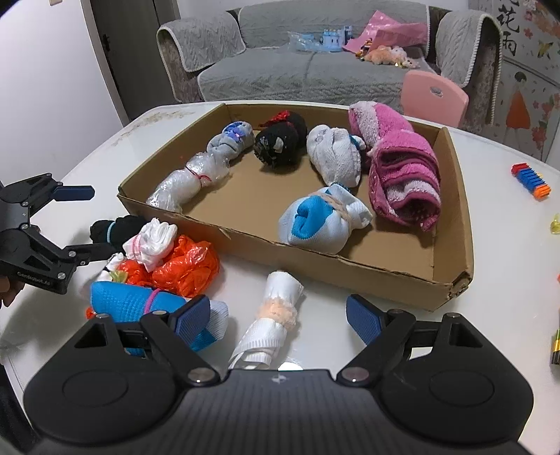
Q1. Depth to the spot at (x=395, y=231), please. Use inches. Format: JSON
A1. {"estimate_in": 8.4}

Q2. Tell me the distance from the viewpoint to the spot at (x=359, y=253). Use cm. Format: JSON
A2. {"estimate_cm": 20.5}

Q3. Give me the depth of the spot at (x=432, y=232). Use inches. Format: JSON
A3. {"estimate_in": 8.1}

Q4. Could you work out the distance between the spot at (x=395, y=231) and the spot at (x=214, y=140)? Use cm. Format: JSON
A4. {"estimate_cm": 23.3}

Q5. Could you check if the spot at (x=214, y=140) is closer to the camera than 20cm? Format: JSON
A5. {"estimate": false}

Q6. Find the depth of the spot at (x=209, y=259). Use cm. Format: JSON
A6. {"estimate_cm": 19.3}

